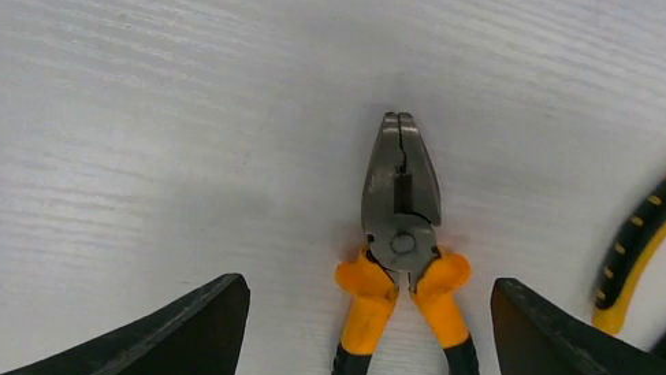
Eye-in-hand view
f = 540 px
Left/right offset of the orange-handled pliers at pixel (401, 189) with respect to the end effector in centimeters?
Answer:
That's 0.9 centimeters to the right.
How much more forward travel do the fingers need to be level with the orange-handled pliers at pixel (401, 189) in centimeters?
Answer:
Estimated 2.9 centimeters.
